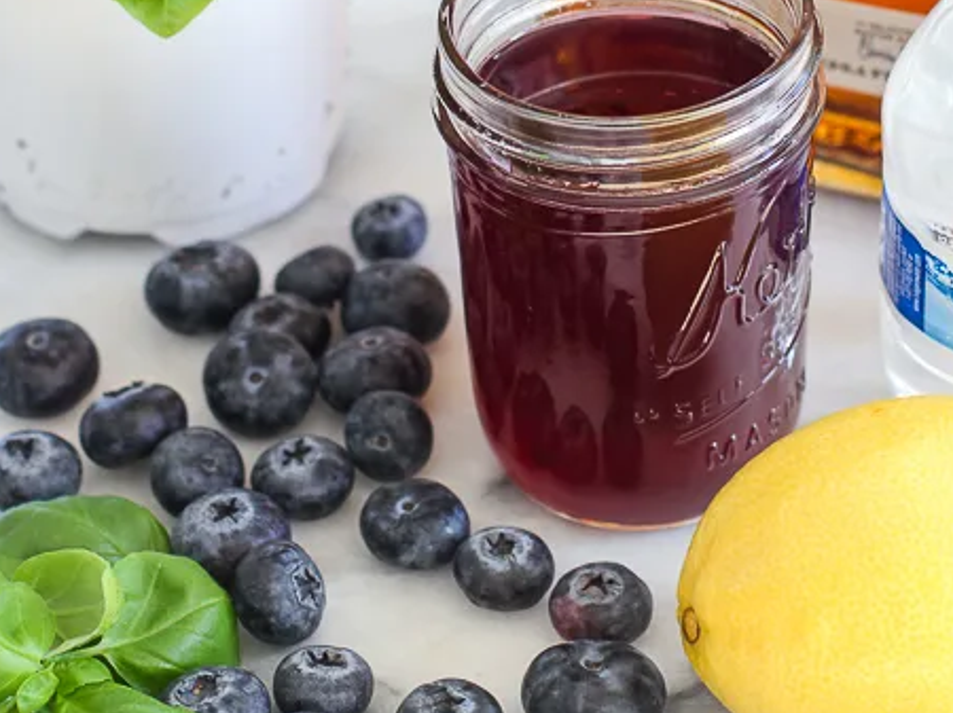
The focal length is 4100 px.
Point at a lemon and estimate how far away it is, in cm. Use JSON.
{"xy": [905, 580], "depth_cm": 73.6}
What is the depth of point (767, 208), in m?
0.803
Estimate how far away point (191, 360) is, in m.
0.873
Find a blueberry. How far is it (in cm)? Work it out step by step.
Position in the image: (594, 701)
Endpoints: (522, 701), (666, 699)
Size in the image = √((666 − 522)² + (701 − 699)²) = 144 px
Actual size ≈ 2.7 cm
Depth = focal length × actual size ÷ size in the image = 4100 × 2.7 ÷ 144 = 76.9 cm
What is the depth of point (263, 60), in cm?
88.1
